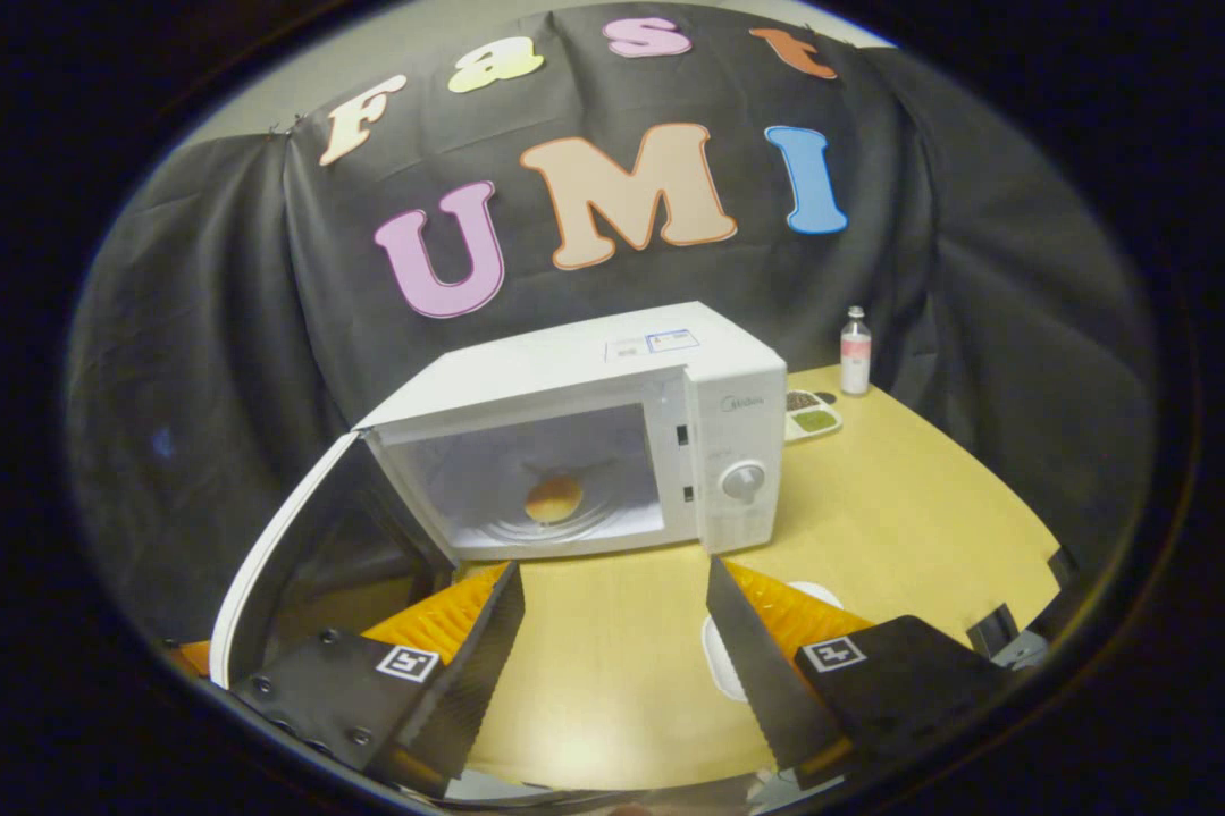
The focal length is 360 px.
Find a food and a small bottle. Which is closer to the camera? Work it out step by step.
Food: at (554, 497), depth ≈ 45.8 cm
Small bottle: at (857, 333), depth ≈ 53.7 cm
Comparison: 45.8 < 53.7
Closer: food
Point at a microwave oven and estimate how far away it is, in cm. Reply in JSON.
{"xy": [655, 438], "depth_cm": 33.2}
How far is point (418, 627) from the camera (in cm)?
8.2
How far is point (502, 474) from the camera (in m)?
0.53
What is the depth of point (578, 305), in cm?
67.3
